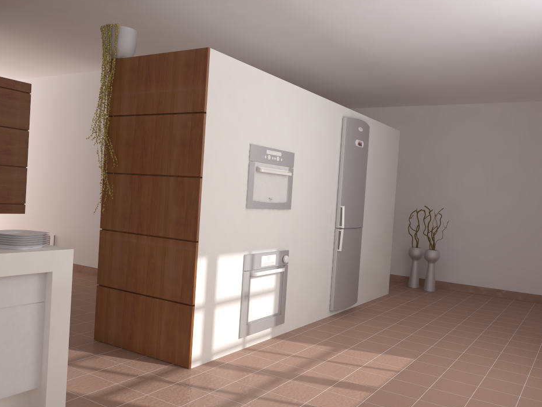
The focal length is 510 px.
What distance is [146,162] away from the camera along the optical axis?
3426mm

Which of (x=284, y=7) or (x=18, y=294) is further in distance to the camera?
(x=284, y=7)

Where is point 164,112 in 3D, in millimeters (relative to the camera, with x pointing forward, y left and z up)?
(3348, 689, 593)

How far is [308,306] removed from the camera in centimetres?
452

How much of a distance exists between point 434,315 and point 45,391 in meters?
3.94

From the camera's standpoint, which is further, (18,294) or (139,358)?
(139,358)

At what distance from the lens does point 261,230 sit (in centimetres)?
380

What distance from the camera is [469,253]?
6.81 metres

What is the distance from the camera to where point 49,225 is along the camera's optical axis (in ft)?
22.2

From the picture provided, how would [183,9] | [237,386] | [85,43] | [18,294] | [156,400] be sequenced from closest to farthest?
[18,294], [156,400], [237,386], [183,9], [85,43]

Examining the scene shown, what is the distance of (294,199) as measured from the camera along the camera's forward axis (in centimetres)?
419

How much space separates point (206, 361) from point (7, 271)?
60.5 inches

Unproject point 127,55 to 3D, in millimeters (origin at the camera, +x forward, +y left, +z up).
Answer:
(3609, 1006, 1036)

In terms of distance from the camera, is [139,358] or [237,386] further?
[139,358]

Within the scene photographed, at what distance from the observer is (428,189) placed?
711 centimetres

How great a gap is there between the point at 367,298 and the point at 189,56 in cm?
355

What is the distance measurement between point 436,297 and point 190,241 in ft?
13.4

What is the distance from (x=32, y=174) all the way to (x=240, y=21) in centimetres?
426

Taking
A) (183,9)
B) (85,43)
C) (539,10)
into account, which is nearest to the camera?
(539,10)

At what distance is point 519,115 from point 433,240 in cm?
190

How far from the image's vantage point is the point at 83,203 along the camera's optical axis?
639 cm

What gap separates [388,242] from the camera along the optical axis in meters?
6.19

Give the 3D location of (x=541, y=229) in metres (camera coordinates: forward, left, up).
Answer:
(6.36, -3.34, -0.33)
